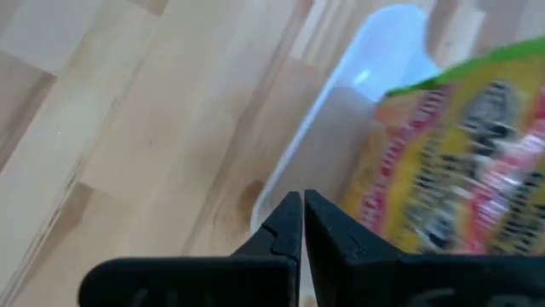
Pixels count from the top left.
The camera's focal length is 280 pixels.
camera to the surface at (206, 124) distance pls
No need to be exact. Write numbers in words.
One hundred ninety-six millimetres
Please report the distance between the lens and the surface at (53, 179). No need to be exact. Write numbers in words.
One hundred eighty-one millimetres
Quick one: the surface at (107, 168) or the surface at (466, 80), which is farther out from the camera?
The surface at (107, 168)
